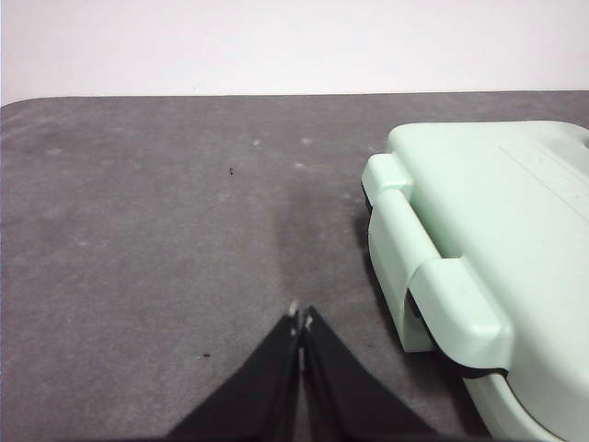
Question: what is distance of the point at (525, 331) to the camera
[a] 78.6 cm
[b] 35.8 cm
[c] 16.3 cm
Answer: c

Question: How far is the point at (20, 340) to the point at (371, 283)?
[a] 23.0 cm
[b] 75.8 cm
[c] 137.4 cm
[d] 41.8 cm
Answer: a

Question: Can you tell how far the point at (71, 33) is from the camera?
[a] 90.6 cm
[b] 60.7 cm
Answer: b

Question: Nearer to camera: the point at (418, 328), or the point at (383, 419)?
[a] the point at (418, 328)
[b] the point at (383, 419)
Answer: b

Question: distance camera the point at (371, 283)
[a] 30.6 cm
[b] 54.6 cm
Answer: a

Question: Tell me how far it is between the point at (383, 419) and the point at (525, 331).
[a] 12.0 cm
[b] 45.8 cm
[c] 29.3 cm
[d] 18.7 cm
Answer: a

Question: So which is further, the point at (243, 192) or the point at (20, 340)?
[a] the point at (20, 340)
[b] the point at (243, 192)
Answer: b

